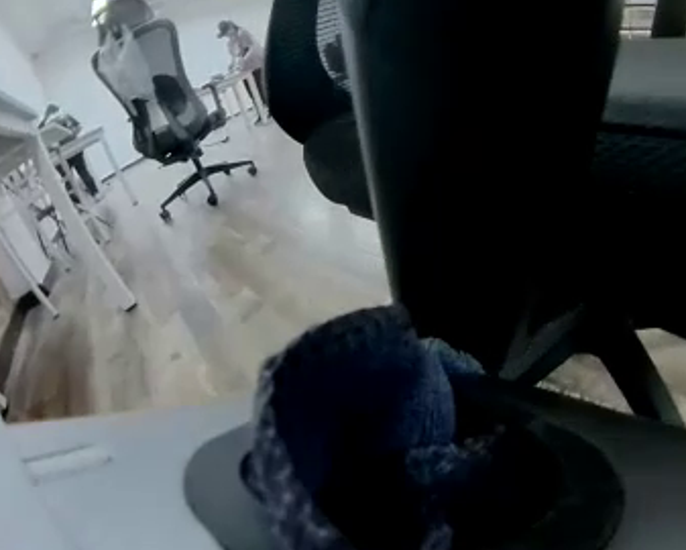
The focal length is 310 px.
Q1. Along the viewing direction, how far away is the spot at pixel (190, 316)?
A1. ~941 millimeters

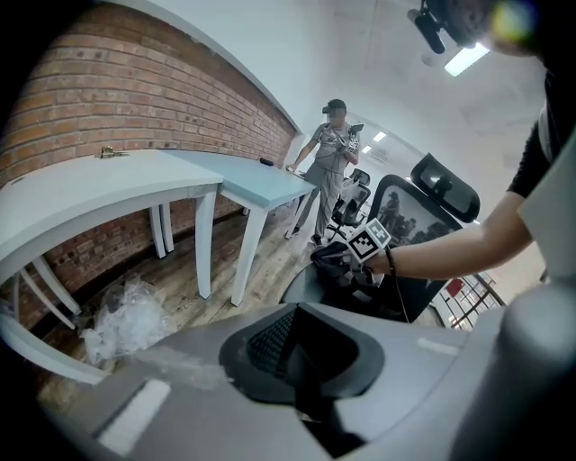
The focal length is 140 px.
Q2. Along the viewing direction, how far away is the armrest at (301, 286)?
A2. ~312 millimeters

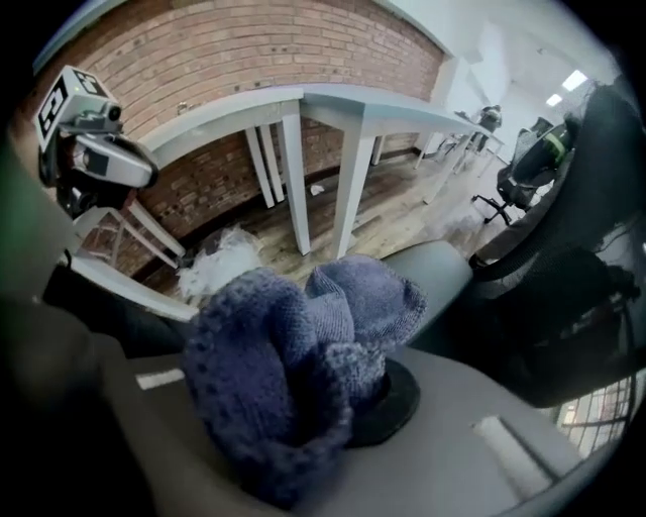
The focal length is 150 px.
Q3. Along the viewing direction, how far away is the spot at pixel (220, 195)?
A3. ~849 millimeters

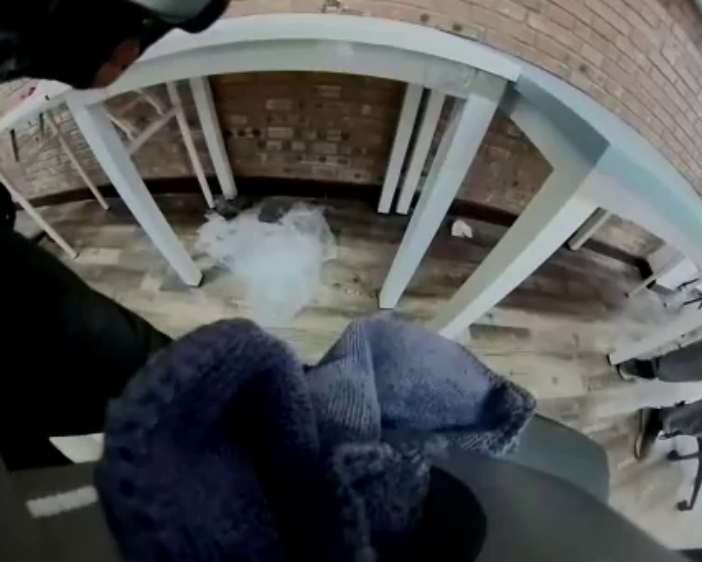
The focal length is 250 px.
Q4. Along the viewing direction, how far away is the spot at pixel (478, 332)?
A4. ~889 millimeters

